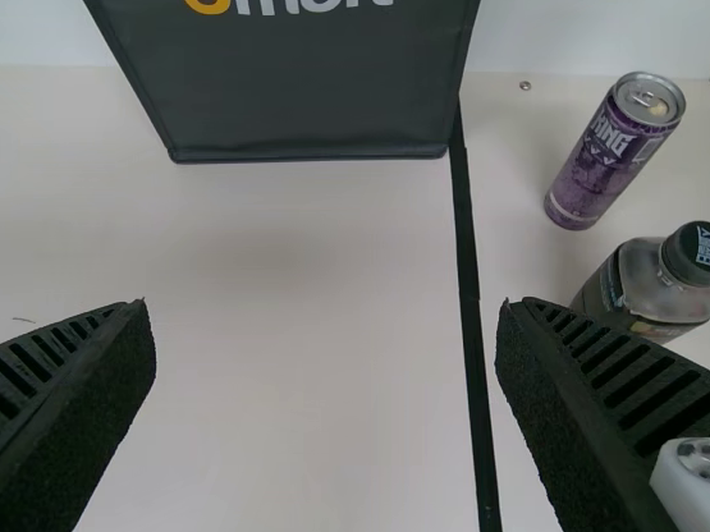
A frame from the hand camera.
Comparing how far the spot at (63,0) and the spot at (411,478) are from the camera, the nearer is the spot at (411,478).
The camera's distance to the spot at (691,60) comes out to 0.58 m.
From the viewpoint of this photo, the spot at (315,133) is 0.50 m away.
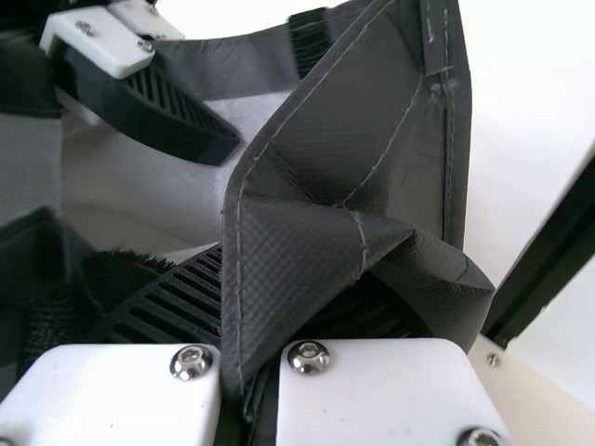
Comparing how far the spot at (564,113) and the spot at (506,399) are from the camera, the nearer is the spot at (564,113).
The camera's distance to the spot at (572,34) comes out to 0.22 m.
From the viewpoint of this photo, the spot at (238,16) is 0.43 m away.
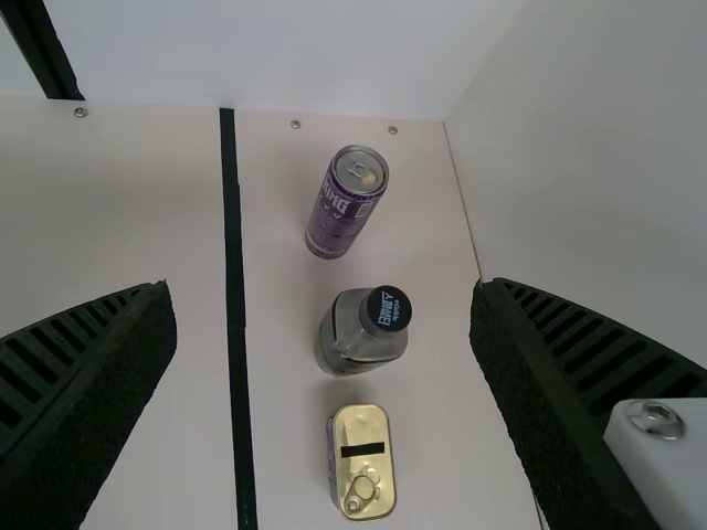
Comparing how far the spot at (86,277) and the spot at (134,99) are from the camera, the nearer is the spot at (86,277).
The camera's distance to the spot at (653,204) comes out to 0.35 m.
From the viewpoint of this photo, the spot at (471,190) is 0.59 m away.
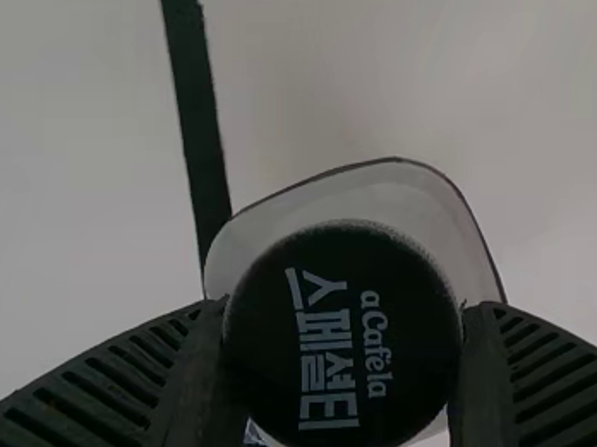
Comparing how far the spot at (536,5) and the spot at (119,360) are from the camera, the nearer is the spot at (119,360).
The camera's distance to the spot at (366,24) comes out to 0.33 m.
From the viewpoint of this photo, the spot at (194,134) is 0.34 m away.
